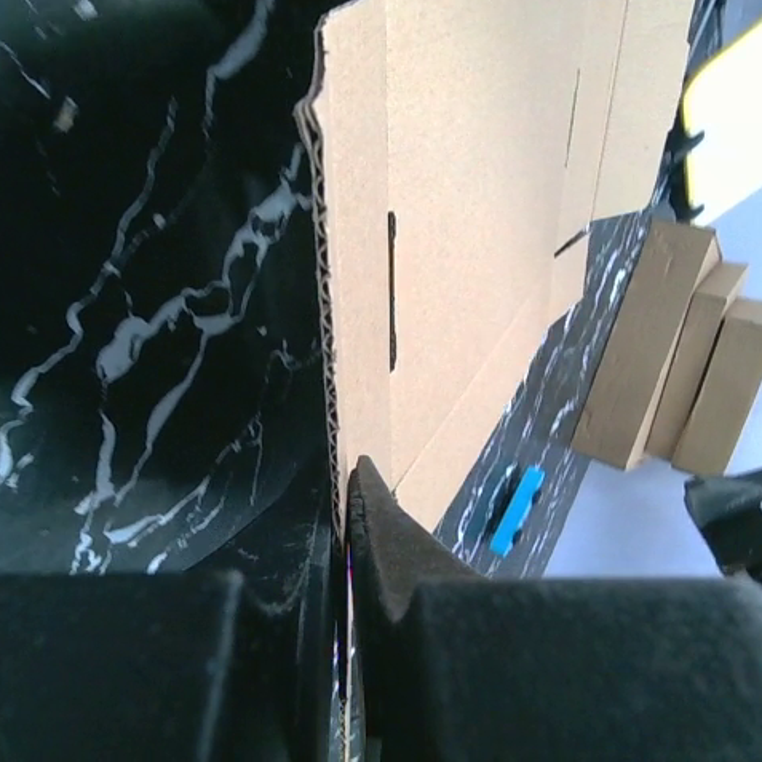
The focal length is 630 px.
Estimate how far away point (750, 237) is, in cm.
85.0
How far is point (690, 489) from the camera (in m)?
0.444
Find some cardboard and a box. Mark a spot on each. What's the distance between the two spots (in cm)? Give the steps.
Cardboard: pixel (719, 289), depth ≈ 63.8 cm
Box: pixel (679, 254), depth ≈ 63.6 cm
Offset across the image ≈ 5.5 cm
Depth offset = 63.8 - 63.6 = 0.2 cm
Straight-line distance = sqrt(offset across the image^2 + depth offset^2) = sqrt(5.5^2 + 0.2^2) = 5.5 cm
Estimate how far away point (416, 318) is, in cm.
23.1
